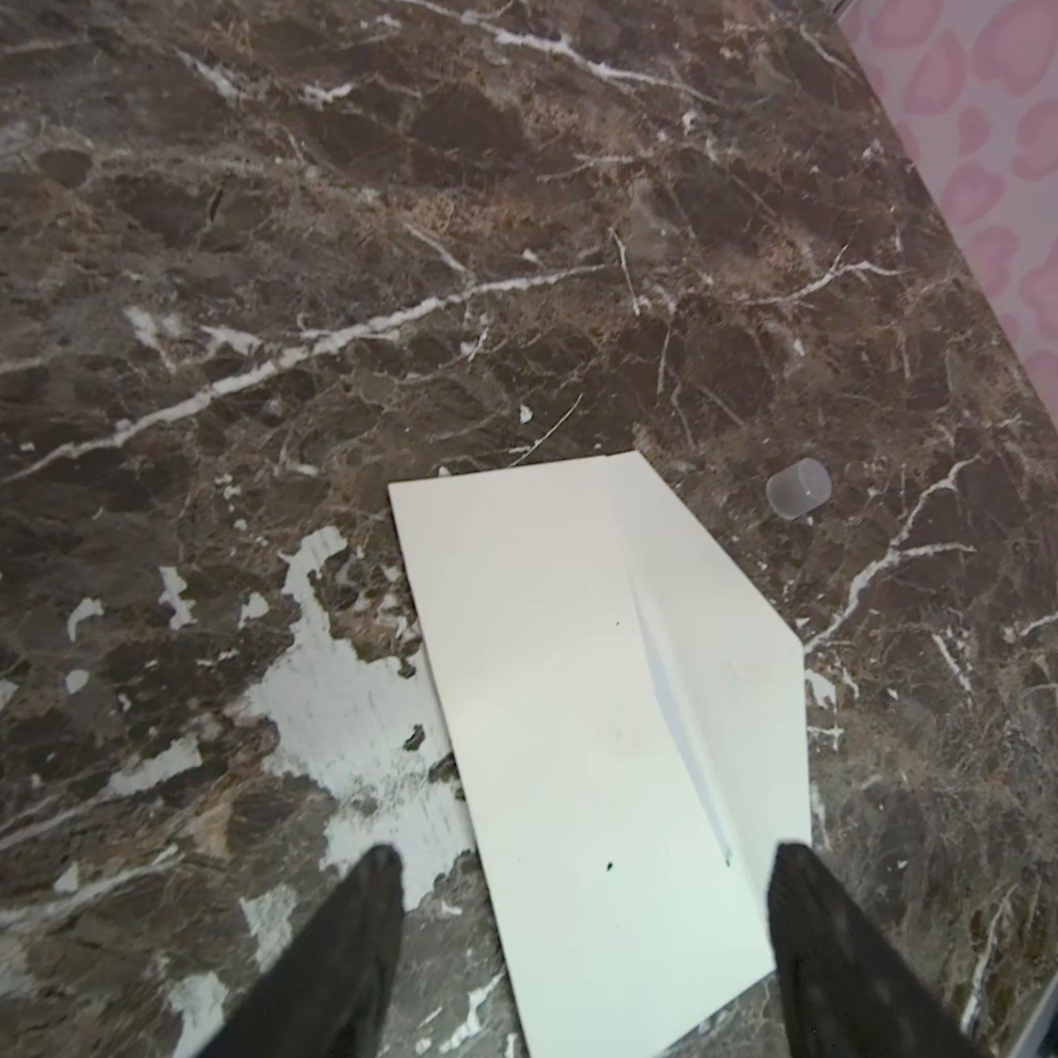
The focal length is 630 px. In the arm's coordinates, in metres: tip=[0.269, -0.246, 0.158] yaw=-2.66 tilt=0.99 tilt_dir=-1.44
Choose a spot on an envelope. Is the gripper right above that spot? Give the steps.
Envelope: pixel (611, 653)
Going straight down, the gripper lands at: (374, 855)
Error right in the picture: about 0.091 m
Error up in the picture: about 0.072 m
Picture right, in the arm's axes = (cos(yaw), sin(yaw)) = (cos(-2.66), sin(-2.66)) = (-0.886, -0.463)
Picture up, in the arm's axes = (-sin(yaw), cos(yaw)) = (0.463, -0.886)
Move = error right * picture right + error up * picture up = 0.091 * (-0.886, -0.463) + 0.072 * (0.463, -0.886) = (-0.047, -0.106) m
Target = tip + move = (0.269, -0.246) + (-0.047, -0.106) = (0.222, -0.352) m
Distance to move = sqrt((-0.047)^2 + (-0.106)^2) = 0.116 m
Lined up (within 0.02 m)? 0.116 >= 0.02, so no
